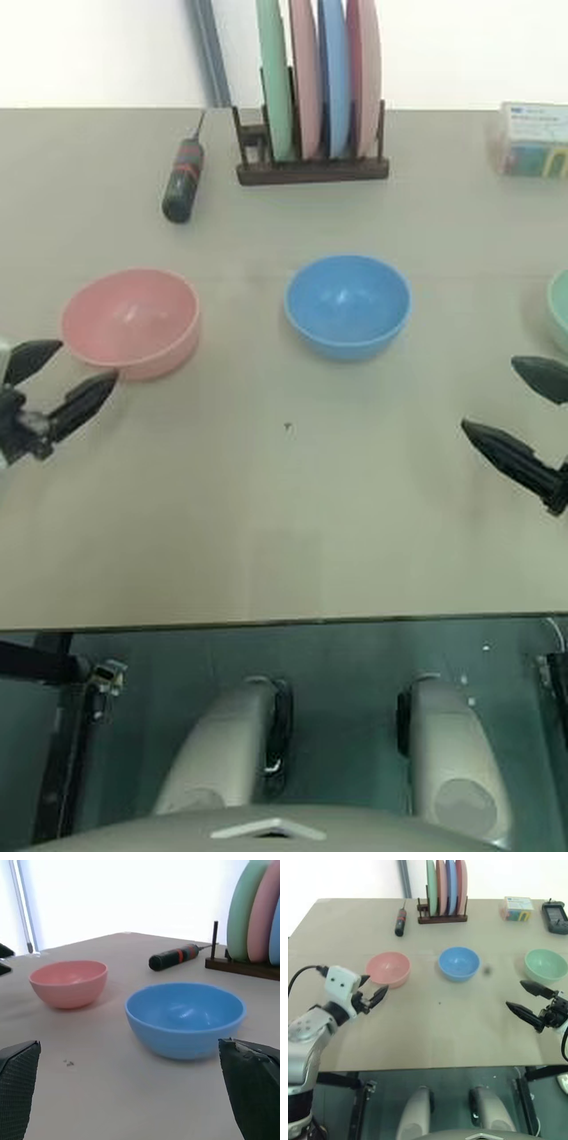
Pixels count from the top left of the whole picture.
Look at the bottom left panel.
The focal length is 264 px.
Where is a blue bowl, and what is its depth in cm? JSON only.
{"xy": [185, 1018], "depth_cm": 34.1}
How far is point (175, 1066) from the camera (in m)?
0.28
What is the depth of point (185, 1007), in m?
0.35
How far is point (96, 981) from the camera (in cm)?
39.5
